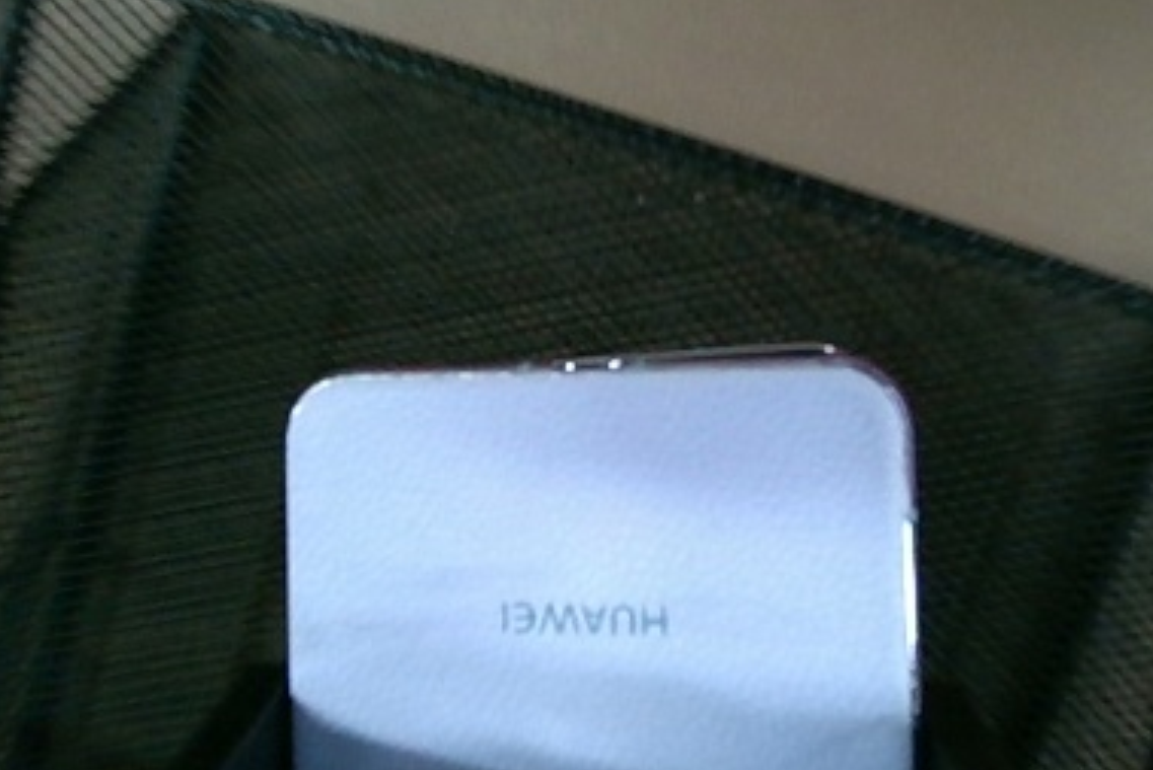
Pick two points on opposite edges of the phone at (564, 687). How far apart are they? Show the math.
Actual span: about 7.6 cm
Endpoints: (290, 694), (920, 680)
Span in pixels = sqrt((920 - 290)^2 + (694 - 680)^2) = 630 px
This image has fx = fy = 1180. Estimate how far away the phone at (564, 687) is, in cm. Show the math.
Distance from the camera = focal length * actual span / span in pixels = 1180 * 7.6 / 630 = 14.2 cm
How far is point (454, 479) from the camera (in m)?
0.14
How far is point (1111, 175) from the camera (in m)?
0.27
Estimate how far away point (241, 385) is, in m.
0.28
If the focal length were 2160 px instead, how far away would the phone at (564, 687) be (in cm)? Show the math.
Distance from the camera = focal length * actual span / span in pixels = 2160 * 7.6 / 630 = 26.1 cm
